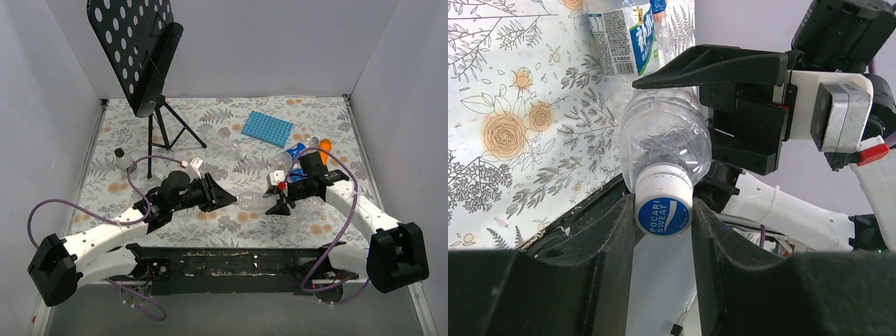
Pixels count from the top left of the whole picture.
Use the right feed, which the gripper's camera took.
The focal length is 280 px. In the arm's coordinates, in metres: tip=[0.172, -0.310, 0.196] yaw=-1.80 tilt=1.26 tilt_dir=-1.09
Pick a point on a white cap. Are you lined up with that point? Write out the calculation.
White cap: pixel (663, 204)
Where the gripper would land if lowered vertically: (464, 174)
Error right in the image ~ -0.016 m, ignoring height (the point only appears right of the landing spot because of the viewpoint)
Error up in the image ~ 0.006 m, ignoring height (the point only appears below the landing spot because of the viewpoint)
Image right, in the arm's axes = (cos(yaw), sin(yaw)) = (cos(-1.80), sin(-1.80)) = (-0.227, -0.974)
Image up, in the arm's axes = (-sin(yaw), cos(yaw)) = (0.974, -0.227)
Move = error right * image right + error up * image up = -0.016 * (-0.227, -0.974) + 0.006 * (0.974, -0.227) = (0.009, 0.014) m
Target = tip + move = (0.172, -0.310) + (0.009, 0.014) = (0.181, -0.296) m
Distance to move = sqrt(0.009**2 + 0.014**2) = 0.017 m
Lined up (within 0.02 m)? 0.017 < 0.02, so yes
